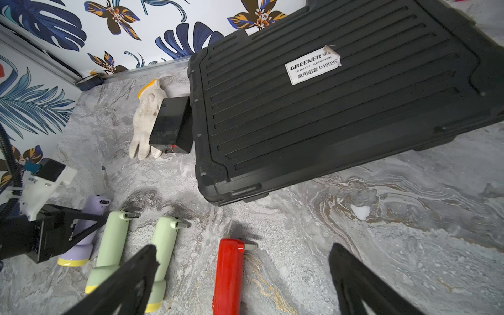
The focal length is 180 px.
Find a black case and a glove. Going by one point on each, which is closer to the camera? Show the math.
Black case: pixel (413, 89), depth: about 18.9 cm
Glove: pixel (151, 95), depth: about 43.1 cm
Depths: 18.9 < 43.1
Closer to the camera: black case
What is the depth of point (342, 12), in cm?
25.6
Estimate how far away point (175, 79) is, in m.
0.460
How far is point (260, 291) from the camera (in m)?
0.241
